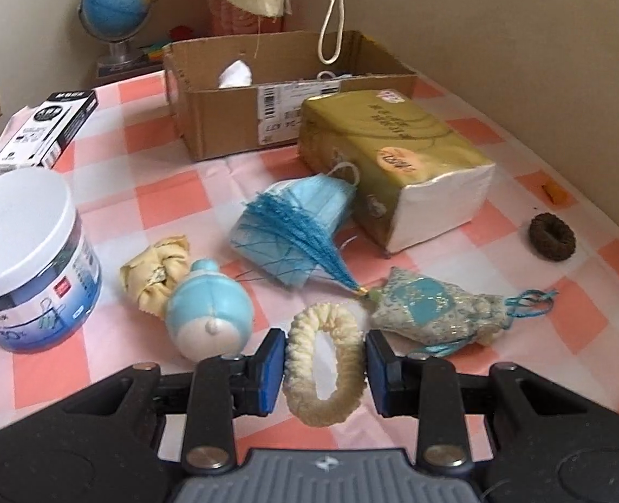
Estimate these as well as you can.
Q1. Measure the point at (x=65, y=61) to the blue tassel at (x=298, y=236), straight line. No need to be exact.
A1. 1205 mm

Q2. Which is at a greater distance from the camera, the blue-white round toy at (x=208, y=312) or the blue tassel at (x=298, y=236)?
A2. the blue tassel

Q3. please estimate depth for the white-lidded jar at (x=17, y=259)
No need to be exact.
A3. 166 mm

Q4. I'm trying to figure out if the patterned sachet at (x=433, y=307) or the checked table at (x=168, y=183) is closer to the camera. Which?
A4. the patterned sachet

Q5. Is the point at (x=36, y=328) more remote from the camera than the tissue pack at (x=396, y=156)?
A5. no

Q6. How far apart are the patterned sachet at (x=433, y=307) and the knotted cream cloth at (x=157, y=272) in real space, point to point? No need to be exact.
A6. 163 mm

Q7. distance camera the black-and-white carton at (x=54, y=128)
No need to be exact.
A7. 338 mm

